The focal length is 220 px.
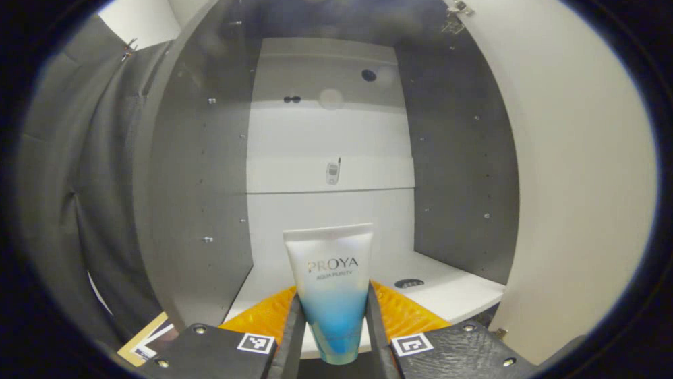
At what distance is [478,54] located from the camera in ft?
0.701

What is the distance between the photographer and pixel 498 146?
227 millimetres

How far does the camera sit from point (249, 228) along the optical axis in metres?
0.403

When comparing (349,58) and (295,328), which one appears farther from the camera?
(349,58)

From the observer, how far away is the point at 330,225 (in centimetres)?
43.2

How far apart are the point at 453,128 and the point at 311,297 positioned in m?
0.359

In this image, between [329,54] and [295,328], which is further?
[329,54]

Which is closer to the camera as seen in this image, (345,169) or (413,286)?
(413,286)

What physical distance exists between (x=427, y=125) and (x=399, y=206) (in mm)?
208

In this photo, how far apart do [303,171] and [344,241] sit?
1.090 ft

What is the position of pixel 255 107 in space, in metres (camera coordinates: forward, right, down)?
(0.417, -0.177, -0.202)

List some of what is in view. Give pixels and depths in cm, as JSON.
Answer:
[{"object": "white cabinet shelf", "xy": [451, 294], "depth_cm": 22.9}, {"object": "white-and-blue cosmetic tube", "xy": [332, 290], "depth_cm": 10.8}]

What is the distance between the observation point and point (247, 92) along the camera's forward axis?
1.208 ft

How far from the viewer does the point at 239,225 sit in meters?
0.332

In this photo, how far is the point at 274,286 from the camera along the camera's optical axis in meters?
0.310

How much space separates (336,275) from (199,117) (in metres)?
0.198

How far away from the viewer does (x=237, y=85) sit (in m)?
0.285

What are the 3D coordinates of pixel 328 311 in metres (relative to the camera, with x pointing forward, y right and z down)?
(0.107, -0.004, 0.081)
